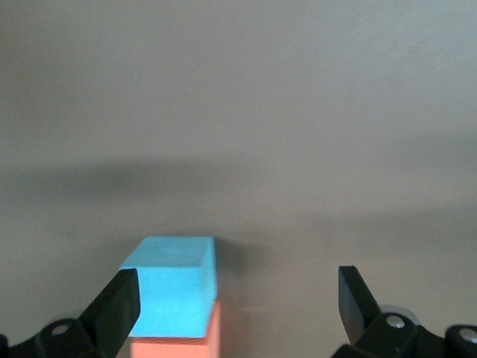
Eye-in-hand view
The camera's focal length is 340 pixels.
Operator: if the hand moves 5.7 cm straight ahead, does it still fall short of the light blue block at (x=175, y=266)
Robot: Yep.
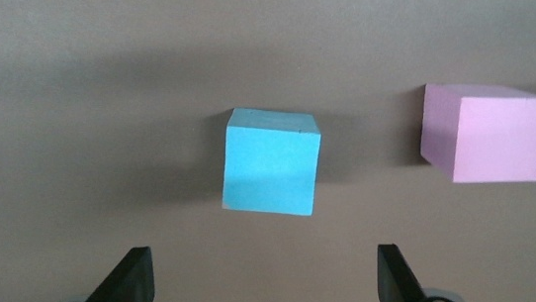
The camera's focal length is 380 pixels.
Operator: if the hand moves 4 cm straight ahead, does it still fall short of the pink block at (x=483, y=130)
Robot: Yep.
